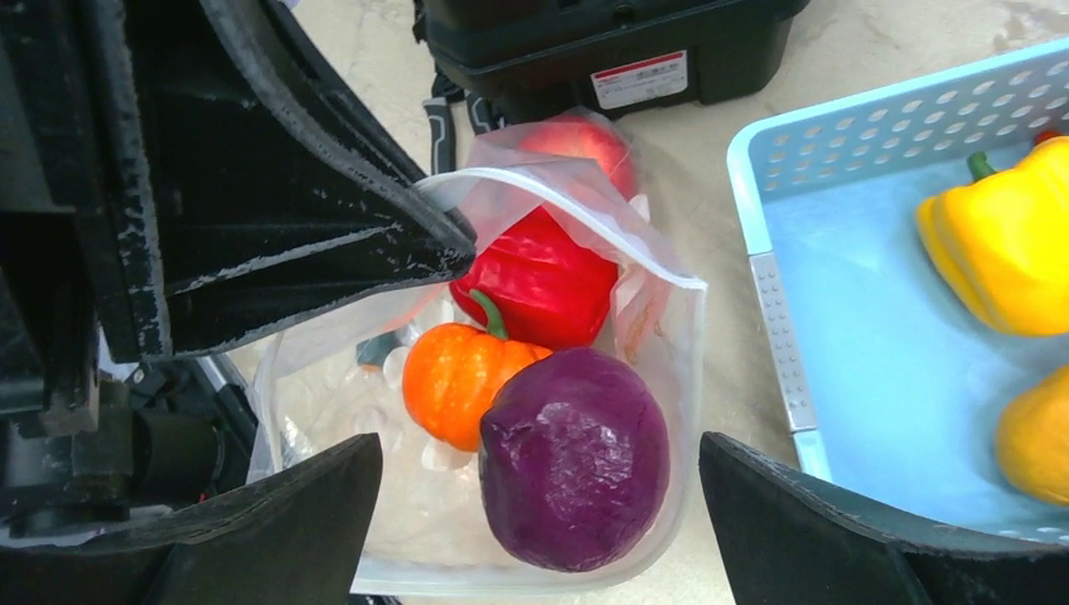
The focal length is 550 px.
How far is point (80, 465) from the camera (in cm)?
28.2
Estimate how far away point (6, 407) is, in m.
0.085
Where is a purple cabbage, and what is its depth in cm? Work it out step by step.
Pixel: (572, 460)
Edges: (574, 349), (574, 571)
Apparent span = 571 - 349 = 222 px
Physical span ~ 7.0 cm
Depth = focal length * physical span / apparent span = 550 * 7.0 / 222 = 17.3 cm
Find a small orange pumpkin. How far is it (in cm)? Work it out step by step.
Pixel: (460, 380)
Edges: (422, 427), (492, 335)
Apparent span = sqrt((492 - 422)**2 + (427 - 335)**2) = 116 px
Physical span ~ 5.2 cm
Depth = focal length * physical span / apparent span = 550 * 5.2 / 116 = 24.7 cm
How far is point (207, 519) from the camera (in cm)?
8.0
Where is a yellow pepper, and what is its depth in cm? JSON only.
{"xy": [996, 252], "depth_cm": 23.8}
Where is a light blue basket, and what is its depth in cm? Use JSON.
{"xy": [782, 342], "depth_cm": 23.5}
